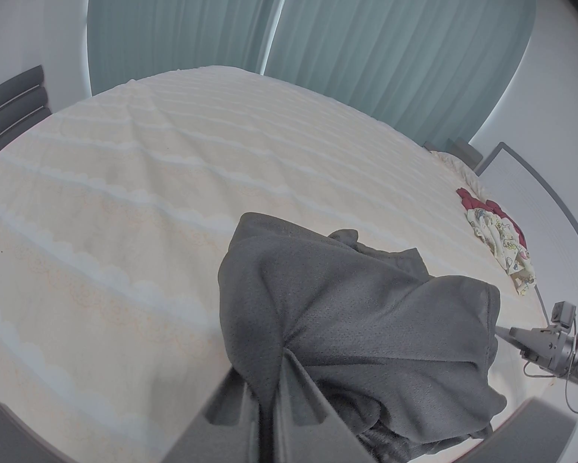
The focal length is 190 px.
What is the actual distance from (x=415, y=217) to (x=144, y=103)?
56.8 centimetres

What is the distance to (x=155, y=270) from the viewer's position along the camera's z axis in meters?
0.112

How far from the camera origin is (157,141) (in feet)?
0.691

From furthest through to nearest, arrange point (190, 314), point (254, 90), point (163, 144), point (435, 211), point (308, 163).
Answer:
1. point (254, 90)
2. point (435, 211)
3. point (308, 163)
4. point (163, 144)
5. point (190, 314)

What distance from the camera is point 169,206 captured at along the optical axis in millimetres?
151

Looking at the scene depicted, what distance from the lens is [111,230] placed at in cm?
11.5

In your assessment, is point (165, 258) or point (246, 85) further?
point (246, 85)

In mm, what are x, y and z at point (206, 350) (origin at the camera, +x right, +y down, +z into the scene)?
(-47, 69, 94)

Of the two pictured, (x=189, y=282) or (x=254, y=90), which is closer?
(x=189, y=282)

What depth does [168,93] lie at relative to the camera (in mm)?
364

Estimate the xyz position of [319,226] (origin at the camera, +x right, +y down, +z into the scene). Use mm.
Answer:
(31, -6, 202)

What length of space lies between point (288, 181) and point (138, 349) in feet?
0.731

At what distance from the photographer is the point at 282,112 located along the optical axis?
0.453 metres

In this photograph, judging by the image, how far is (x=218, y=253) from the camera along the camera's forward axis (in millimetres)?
139

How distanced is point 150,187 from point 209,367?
0.165m

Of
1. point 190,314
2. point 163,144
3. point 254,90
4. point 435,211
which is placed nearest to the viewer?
point 190,314

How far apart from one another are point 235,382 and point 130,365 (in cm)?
6.9

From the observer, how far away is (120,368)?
66mm

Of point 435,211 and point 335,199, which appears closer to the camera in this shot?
point 335,199

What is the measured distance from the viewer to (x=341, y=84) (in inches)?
46.75

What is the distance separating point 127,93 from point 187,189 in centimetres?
44.6

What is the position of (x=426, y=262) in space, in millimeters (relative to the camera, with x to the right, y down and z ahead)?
(195, 39, 244)

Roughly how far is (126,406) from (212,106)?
468 millimetres
